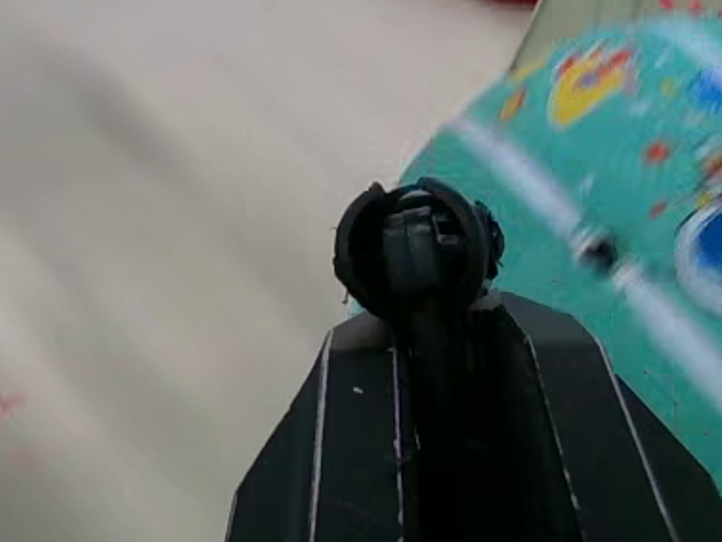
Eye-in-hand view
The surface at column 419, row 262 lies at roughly 8.4 cm from the camera.
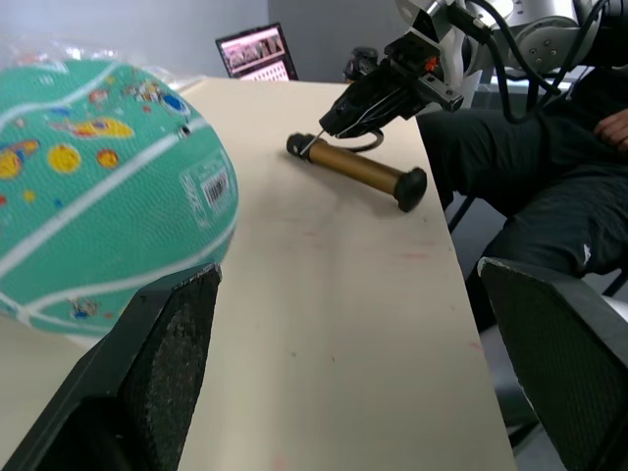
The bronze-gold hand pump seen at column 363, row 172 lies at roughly 41.5 cm from the camera.
